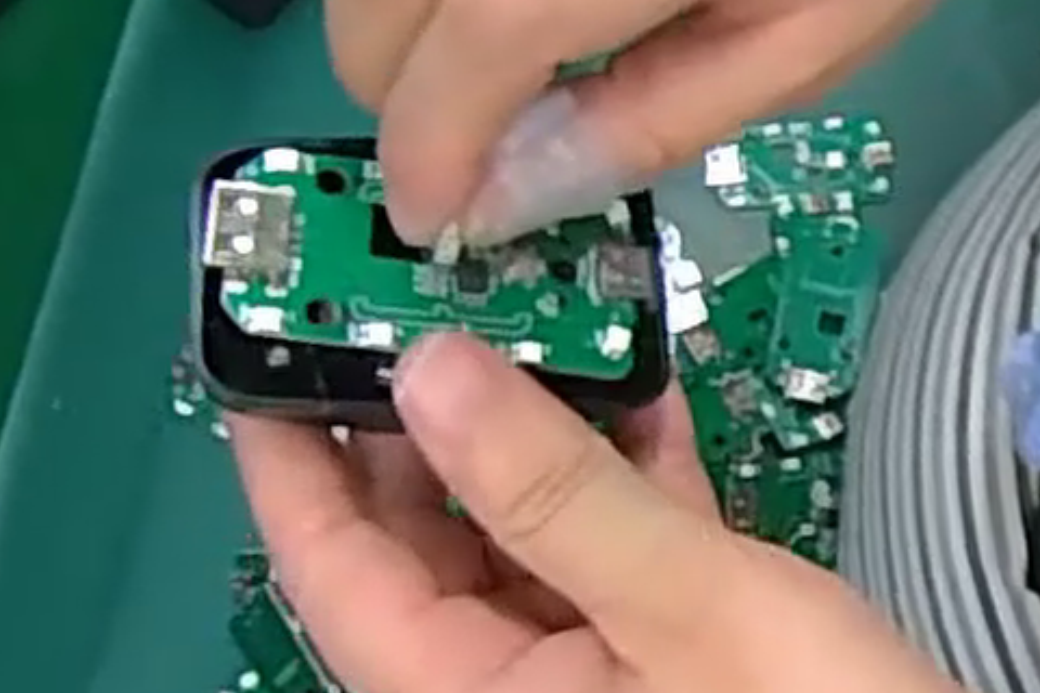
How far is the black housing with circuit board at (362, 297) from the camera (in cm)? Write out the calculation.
Opposite edges: (192, 288), (666, 288)
Physical span: about 7.1 cm
Span in pixels = 666 - 192 = 474 px
Focal length: about 1620 px
Depth = focal length * physical span / span in pixels = 1620 * 7.1 / 474 = 24.3 cm
